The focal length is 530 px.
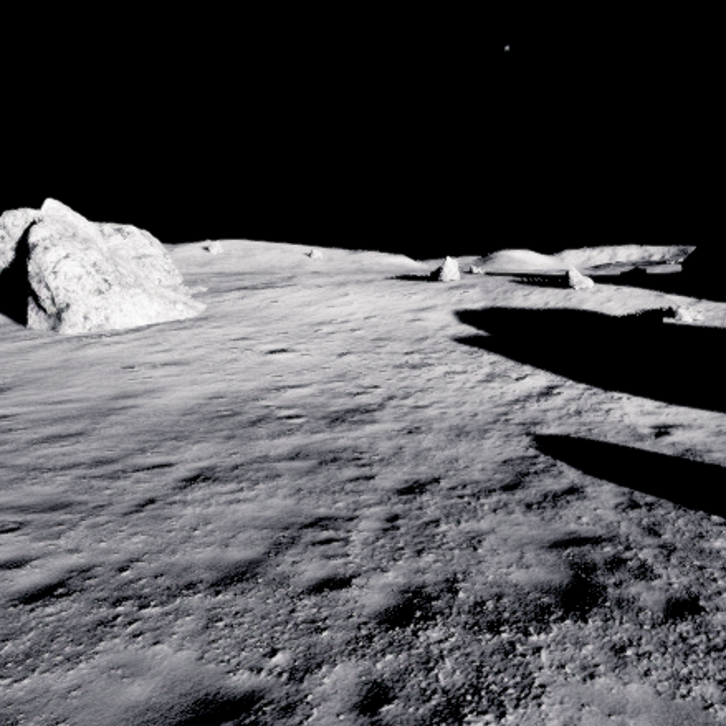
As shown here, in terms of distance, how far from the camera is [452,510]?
919 cm

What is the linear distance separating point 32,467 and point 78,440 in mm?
1861

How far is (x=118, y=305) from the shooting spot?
2906cm

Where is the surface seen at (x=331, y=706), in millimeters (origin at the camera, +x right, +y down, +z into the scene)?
(-251, 2822, 4573)

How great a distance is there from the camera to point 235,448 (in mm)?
12350

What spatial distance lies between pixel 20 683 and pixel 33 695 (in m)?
0.25

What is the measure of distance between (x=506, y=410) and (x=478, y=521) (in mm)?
8543

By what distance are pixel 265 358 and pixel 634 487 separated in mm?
15611

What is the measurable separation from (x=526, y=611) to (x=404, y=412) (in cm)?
1003

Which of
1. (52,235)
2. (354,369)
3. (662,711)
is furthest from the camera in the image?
(52,235)

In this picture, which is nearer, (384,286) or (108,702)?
(108,702)

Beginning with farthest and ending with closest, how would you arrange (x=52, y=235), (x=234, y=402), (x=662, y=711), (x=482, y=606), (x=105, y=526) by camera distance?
(x=52, y=235) → (x=234, y=402) → (x=105, y=526) → (x=482, y=606) → (x=662, y=711)

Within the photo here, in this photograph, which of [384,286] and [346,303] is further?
[384,286]

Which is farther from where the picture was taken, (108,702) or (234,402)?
(234,402)

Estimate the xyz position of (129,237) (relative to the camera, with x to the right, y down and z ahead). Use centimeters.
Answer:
(-1746, -953, 3971)

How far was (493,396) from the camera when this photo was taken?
18494mm

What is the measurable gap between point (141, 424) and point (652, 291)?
32290 mm

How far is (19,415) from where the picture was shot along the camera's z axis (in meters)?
14.6

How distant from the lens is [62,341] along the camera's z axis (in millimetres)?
26103

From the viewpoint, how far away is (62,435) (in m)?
13.0

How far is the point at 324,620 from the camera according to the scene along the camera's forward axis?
5.83 metres

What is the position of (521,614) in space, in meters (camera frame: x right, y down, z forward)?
(1.78, 2.79, 6.06)

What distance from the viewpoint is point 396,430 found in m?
14.2
